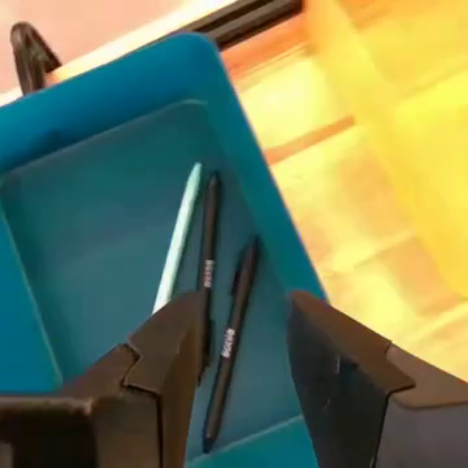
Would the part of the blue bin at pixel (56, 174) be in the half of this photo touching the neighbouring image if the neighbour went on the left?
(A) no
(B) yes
B
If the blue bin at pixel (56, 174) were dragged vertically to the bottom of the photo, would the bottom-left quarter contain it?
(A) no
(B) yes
B
